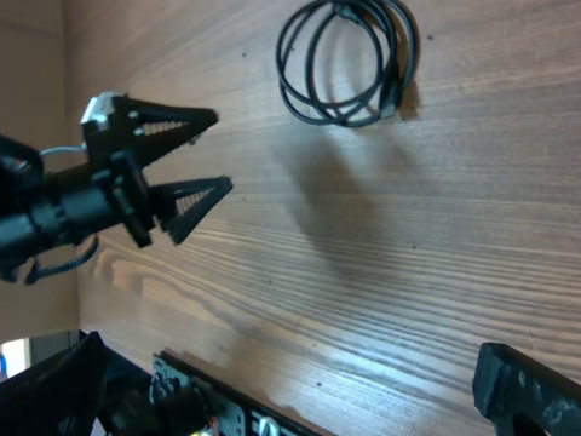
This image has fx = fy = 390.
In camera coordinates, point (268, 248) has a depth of 477 millimetres.
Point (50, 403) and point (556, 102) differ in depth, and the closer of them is point (50, 403).
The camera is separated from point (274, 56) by 450 millimetres.
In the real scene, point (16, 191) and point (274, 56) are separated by 295 millimetres, point to point.
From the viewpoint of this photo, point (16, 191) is 289 millimetres away.
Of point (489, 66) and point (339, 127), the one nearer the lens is point (489, 66).
